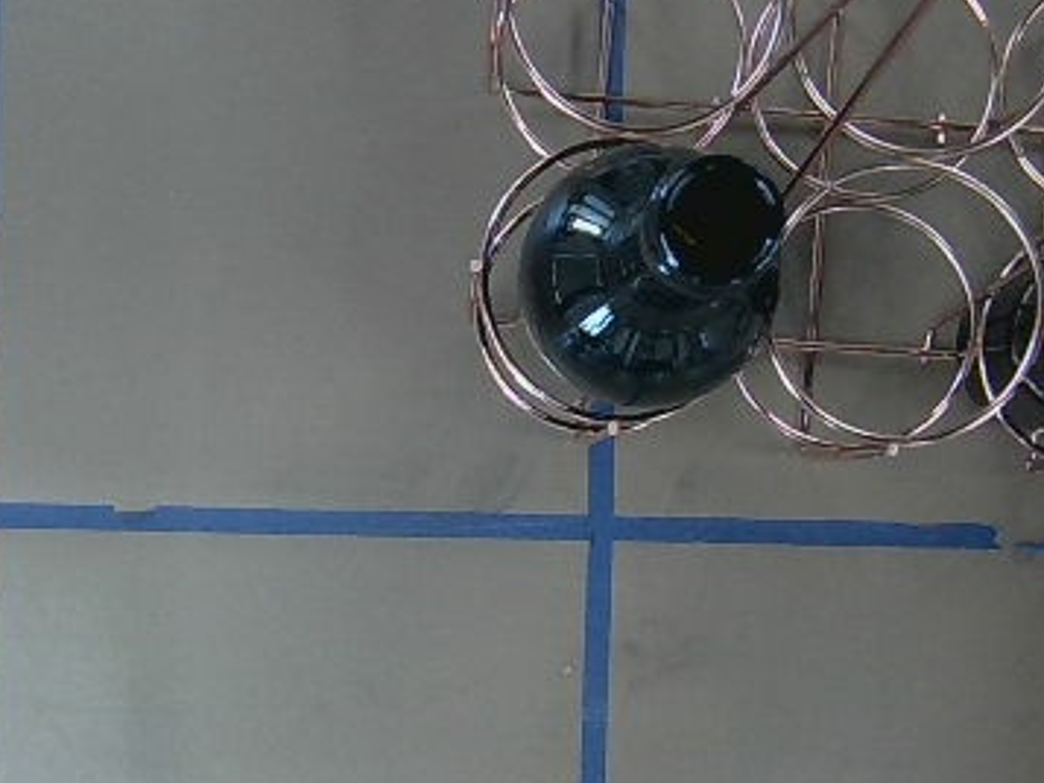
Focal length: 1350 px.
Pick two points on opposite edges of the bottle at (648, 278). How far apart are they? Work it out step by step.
Real size ≈ 6.9 cm
Edge pixels: (638, 408), (660, 146)
Apparent size = √((660 − 638)² + (408 − 146)²) = 263 px
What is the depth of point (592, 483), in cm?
52.7
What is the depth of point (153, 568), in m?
0.529
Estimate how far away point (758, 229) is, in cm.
27.1
